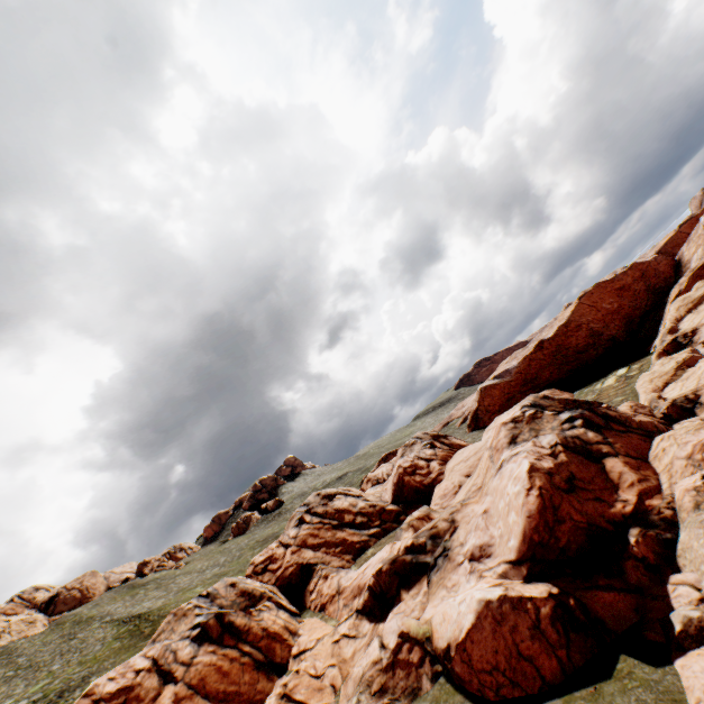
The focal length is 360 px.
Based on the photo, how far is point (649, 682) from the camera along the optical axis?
1087 cm

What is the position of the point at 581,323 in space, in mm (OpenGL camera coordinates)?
(33146, 3953, -52013)

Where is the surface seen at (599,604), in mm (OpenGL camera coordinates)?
(9280, -9514, -13499)

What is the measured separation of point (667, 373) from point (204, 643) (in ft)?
126

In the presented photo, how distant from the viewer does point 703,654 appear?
34.5 feet

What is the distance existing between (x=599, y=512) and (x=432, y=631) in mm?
9452

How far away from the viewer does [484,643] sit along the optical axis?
1410 cm

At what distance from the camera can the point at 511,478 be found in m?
18.8

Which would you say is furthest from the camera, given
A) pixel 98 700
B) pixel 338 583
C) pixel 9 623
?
pixel 9 623

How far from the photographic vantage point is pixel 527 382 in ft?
179

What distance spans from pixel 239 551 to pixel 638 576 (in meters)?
63.0

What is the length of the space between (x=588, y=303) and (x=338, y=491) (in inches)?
1763

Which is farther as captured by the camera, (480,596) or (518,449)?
(518,449)

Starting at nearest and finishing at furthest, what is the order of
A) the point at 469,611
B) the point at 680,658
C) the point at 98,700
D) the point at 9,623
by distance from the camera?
the point at 680,658 → the point at 469,611 → the point at 98,700 → the point at 9,623

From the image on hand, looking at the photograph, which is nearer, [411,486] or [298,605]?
[298,605]

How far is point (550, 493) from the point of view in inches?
645

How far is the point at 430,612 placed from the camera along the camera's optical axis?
18.5 m

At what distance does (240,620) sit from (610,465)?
2488cm

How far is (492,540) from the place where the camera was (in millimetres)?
19489

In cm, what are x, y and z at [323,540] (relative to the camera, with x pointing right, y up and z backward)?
(-277, -1879, -3564)

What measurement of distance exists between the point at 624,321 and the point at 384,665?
56.4m

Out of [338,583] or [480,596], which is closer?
[480,596]

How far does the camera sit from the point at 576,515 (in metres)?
15.9
